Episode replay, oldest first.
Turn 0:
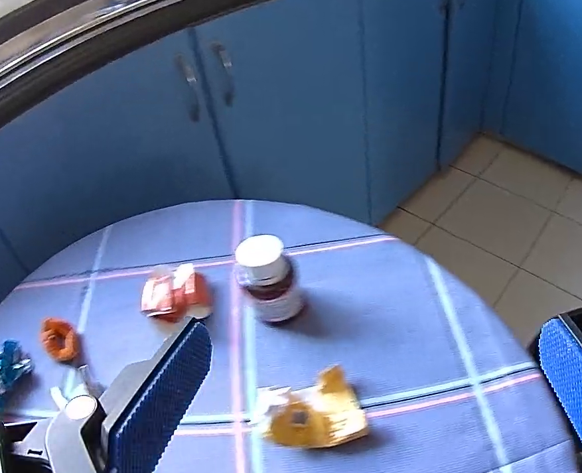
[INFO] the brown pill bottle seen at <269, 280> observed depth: 29.4 cm
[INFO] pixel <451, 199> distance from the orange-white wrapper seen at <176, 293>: 111.2 cm
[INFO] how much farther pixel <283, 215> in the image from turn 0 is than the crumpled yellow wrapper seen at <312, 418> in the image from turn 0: 16.2 cm
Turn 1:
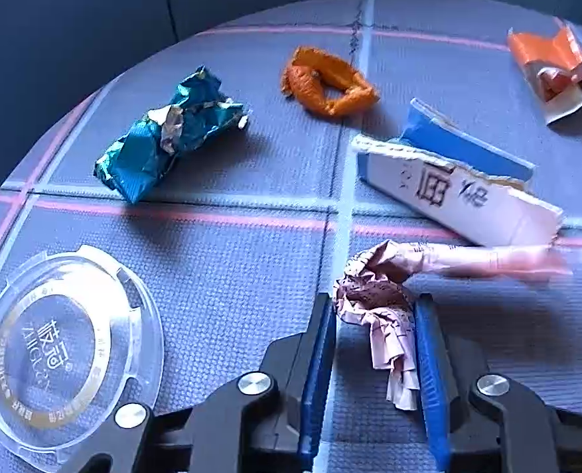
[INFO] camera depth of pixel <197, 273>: 15.0 cm
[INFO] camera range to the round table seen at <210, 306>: 14.1 cm
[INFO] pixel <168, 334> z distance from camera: 13.6 cm
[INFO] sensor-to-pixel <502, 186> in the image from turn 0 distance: 125.3 cm
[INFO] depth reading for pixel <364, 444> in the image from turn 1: 10.8 cm
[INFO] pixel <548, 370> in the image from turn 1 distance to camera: 11.0 cm
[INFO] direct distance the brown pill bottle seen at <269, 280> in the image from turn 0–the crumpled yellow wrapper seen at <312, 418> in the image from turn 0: 10.1 cm
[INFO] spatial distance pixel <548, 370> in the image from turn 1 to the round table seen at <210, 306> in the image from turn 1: 11.7 cm
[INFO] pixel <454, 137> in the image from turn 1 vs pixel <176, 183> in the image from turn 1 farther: pixel <176, 183> in the image from turn 1
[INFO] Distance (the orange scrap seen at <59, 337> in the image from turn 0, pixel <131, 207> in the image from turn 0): 29.2 cm
